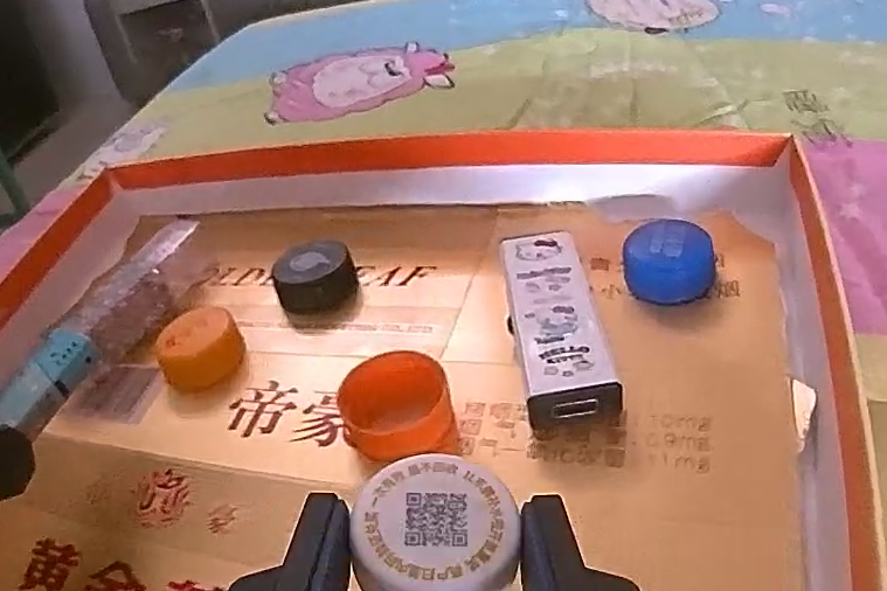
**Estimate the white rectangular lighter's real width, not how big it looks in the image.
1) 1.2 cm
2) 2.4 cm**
2

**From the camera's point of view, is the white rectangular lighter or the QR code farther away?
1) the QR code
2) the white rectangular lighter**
2

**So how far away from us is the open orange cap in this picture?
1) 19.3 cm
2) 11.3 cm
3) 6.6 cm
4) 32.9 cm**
1

